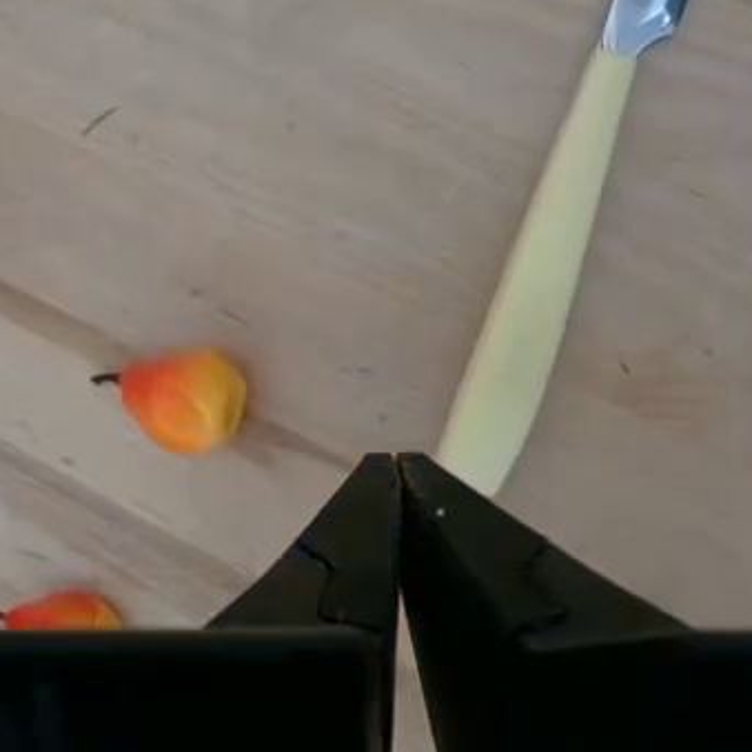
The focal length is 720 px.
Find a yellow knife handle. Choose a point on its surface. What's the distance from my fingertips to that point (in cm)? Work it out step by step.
Where the fingertips would meet: pixel (390, 478), depth ≈ 10.9 cm
Yellow knife handle: pixel (517, 351), depth ≈ 17.8 cm
Forward = object depth - fingertip depth = 17.8 - 10.9 = 6.9 cm
Right of the fingertips ≈ 3.9 cm
Down from the fingertips ≈ -2.0 cm
Distance = √(forward² + right² + down²) = √(6.9² + 3.9² + (-2.0)²) = 8.2 cm
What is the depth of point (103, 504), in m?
0.220
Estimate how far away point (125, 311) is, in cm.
20.6
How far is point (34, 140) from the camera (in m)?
0.203
